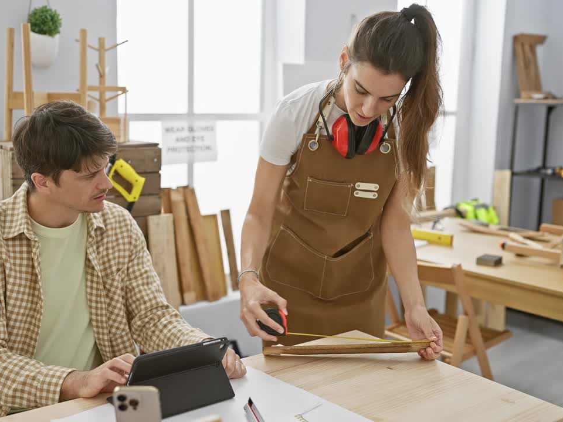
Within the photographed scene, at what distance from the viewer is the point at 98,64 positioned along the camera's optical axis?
8.73 ft

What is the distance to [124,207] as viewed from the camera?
98.1 inches

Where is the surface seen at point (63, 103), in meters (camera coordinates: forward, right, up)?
(1.49, -0.50, 0.25)

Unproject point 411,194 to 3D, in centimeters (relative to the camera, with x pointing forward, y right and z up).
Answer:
(178, 35, 4)

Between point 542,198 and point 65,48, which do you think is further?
point 542,198

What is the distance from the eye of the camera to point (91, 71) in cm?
289

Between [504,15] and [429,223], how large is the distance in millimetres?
1689

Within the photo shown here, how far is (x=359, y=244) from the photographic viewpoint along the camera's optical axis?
1882 mm

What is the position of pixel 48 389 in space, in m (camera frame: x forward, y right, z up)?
(1.31, -0.47, -0.36)

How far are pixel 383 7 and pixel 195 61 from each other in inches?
48.5

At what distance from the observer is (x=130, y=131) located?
3159 mm

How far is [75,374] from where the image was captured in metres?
1.31

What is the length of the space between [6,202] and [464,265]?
198 centimetres

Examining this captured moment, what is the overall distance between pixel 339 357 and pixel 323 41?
8.00ft

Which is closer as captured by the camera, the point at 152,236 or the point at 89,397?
the point at 89,397

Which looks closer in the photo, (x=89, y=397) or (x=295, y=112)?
(x=89, y=397)

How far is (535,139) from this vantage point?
4876mm

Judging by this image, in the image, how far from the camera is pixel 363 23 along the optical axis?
4.98 feet

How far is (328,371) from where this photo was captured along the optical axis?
1448 millimetres

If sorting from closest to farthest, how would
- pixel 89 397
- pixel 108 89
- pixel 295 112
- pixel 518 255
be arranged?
pixel 89 397, pixel 295 112, pixel 108 89, pixel 518 255

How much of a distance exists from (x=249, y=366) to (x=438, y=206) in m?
3.58

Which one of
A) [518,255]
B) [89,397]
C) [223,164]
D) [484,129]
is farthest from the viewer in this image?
[484,129]

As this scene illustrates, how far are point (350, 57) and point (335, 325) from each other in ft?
2.60
